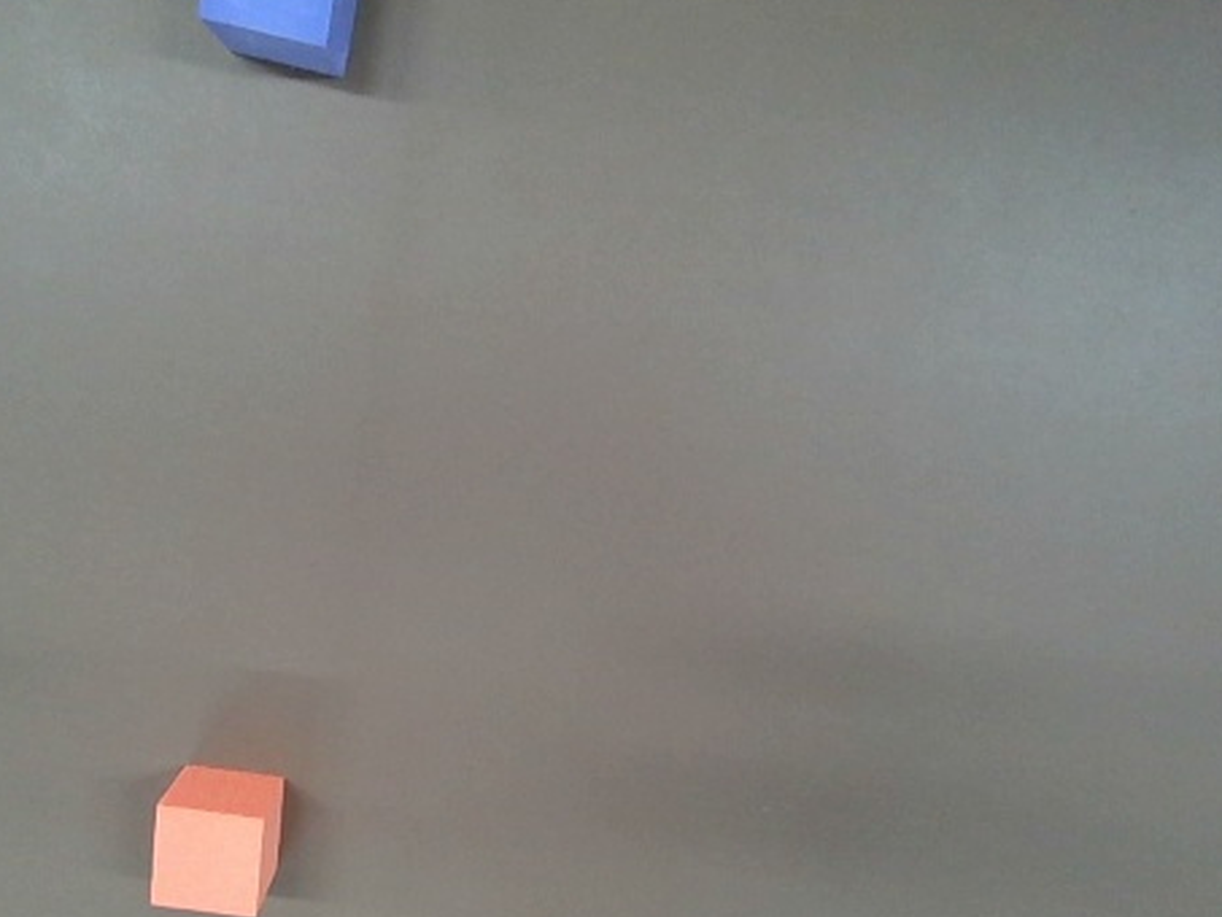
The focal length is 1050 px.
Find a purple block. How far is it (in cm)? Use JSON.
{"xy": [281, 6], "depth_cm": 47.4}
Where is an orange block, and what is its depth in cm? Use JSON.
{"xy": [217, 845], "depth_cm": 57.6}
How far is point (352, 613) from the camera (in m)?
0.61
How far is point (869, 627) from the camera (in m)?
0.61
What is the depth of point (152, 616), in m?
0.61
